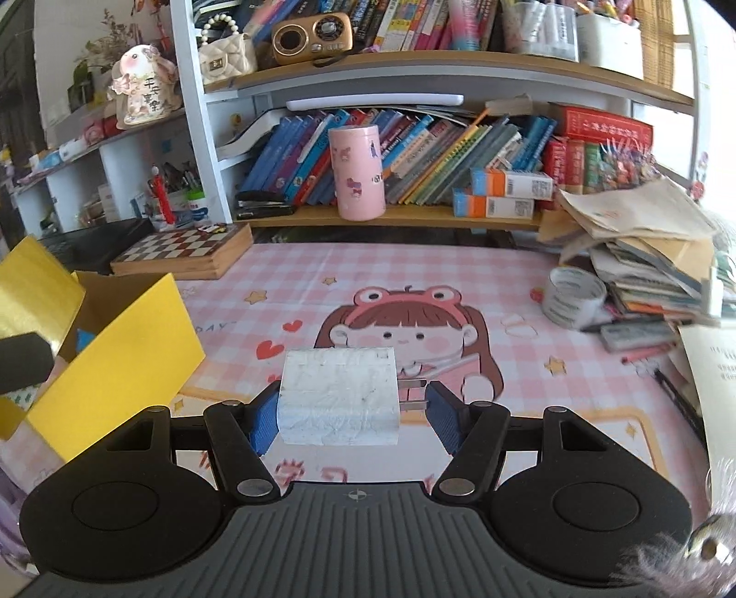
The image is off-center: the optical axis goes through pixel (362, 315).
Question: Find the white plug charger in the camera frame (x right, y down, z forward) and report its coordinates in cm.
Answer: (-0.6, 3.2, 11.6)

Question: Suppose the camera sits at the origin with axes x right, y down, z forward. Where, in cm, is the pink cup?
Answer: (0.3, -21.7, 53.3)

